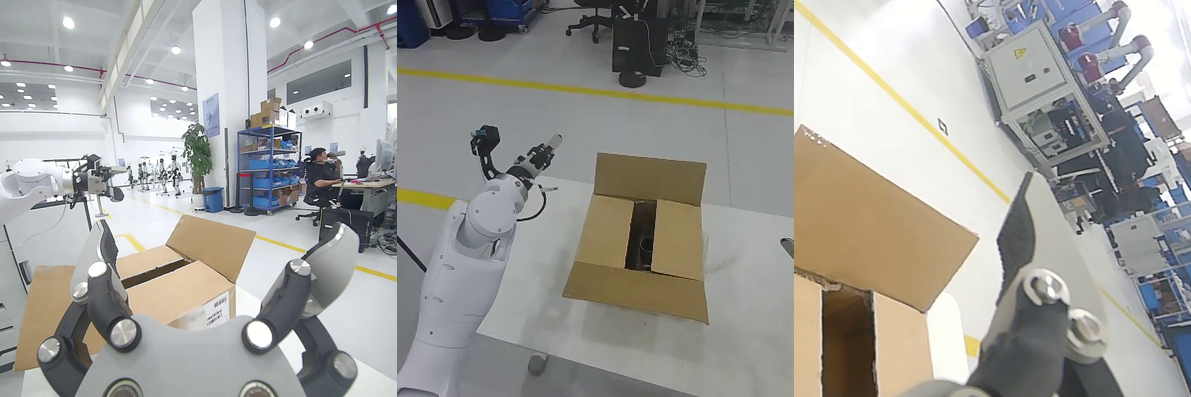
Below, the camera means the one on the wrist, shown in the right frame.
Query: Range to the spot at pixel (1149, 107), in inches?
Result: 299.9in.
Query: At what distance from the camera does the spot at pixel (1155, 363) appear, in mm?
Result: 7695mm.
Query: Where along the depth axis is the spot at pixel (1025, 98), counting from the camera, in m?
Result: 4.886m.
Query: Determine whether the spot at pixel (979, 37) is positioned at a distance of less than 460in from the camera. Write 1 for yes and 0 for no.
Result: 1
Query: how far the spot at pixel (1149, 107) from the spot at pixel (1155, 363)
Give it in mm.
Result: 4072mm.
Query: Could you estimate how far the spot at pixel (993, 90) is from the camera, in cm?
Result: 545.4cm.
